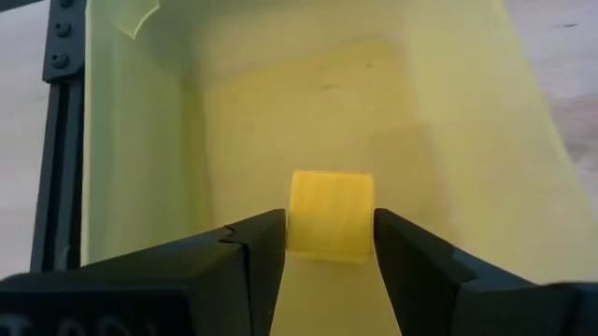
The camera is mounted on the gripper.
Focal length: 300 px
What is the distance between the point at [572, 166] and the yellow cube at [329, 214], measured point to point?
My estimate is 4.4 in.

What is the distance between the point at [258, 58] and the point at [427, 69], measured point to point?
My estimate is 3.6 in.

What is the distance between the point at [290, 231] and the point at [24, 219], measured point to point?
My estimate is 6.6 in.

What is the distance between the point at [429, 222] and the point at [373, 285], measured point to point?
My estimate is 1.5 in.

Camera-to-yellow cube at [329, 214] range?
4.2 in, roughly.

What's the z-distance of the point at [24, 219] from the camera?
Its depth is about 6.7 in.

